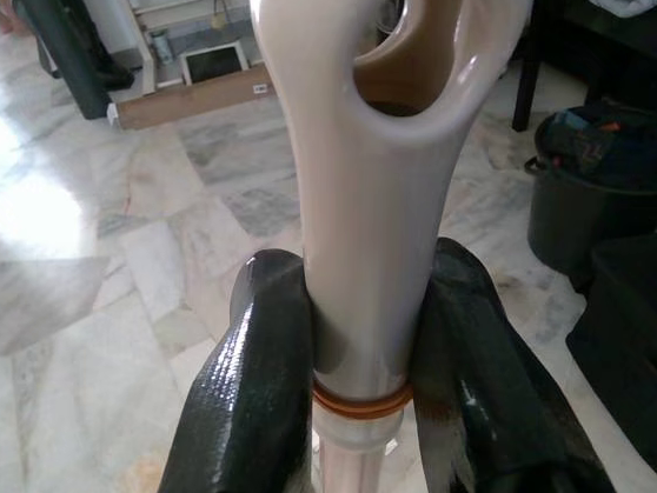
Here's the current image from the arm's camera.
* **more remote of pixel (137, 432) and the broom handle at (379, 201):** pixel (137, 432)
